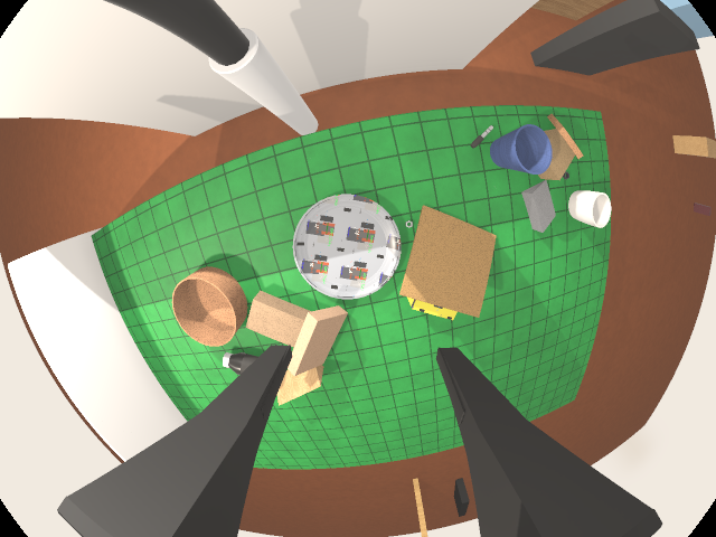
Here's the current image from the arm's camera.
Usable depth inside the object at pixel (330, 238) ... 0.4 inches
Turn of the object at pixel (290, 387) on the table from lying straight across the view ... 35 degrees
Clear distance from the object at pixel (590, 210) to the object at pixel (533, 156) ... 5.5 inches
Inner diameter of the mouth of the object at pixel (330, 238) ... 6.3 inches
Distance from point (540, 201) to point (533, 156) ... 3.5 inches
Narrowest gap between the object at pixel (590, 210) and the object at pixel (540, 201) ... 1.5 inches
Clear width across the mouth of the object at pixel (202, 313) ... 5.0 inches
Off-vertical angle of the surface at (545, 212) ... 63 degrees
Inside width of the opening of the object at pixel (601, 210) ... 2.2 inches
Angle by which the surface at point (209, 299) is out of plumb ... 90 degrees
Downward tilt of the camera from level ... 71 degrees
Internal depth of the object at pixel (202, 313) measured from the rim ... 2.0 inches
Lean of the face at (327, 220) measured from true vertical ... 89 degrees
